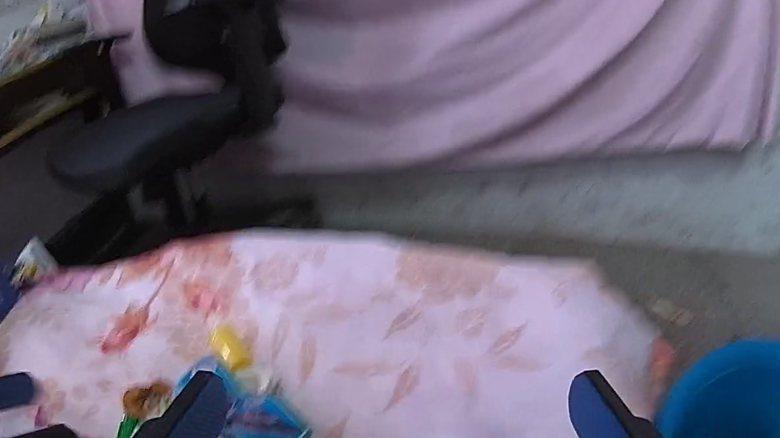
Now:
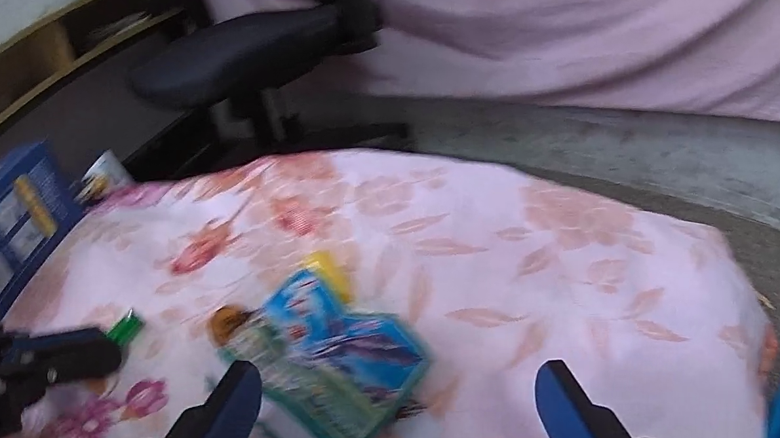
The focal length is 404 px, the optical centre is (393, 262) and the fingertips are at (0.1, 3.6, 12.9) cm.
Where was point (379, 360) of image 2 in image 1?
[259, 432]
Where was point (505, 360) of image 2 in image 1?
[382, 403]
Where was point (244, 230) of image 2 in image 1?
[159, 312]
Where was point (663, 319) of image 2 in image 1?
[524, 352]
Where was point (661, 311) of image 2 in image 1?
[523, 345]
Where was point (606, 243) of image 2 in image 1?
[470, 295]
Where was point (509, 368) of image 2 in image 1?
[387, 409]
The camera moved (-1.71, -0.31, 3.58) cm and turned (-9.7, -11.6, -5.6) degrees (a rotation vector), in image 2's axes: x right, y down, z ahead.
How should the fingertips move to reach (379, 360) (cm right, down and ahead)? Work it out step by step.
Same point in image 1: (259, 432)
Lens distortion: too large to triangulate
Depth ≈ 13.9 cm
Right of the camera = (x - centre x) · depth / focal length = (379 - 393) · 13.9 / 404 = -0.5 cm
Down from the camera = (y - centre y) · depth / focal length = (360 - 262) · 13.9 / 404 = 3.4 cm
From the fingertips = (right, down, depth) - fingertips = (-0.5, 3.4, 13.9) - (0.1, 3.6, 12.9) = (-0.6, -0.2, 1.0) cm
Between the fingers? maybe
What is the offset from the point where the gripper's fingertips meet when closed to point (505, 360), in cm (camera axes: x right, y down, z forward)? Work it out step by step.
Same point in image 1: (382, 403)
Lens distortion: too large to triangulate
Depth ≈ 15.6 cm
Right of the camera ≈ 4.5 cm
Down from the camera ≈ 4.0 cm
From the fingertips = (right, down, depth) - fingertips = (4.5, 4.0, 15.6) - (0.1, 3.6, 12.9) = (4.4, 0.4, 2.7) cm
Between the fingers? no
